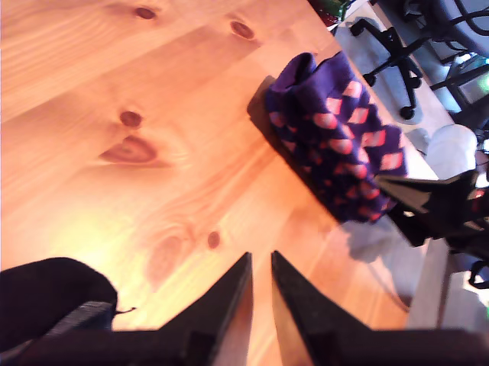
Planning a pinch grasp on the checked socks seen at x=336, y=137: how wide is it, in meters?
0.090 m

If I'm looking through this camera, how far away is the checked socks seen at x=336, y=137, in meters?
0.298 m

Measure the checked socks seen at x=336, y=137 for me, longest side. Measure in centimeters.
17.3 cm

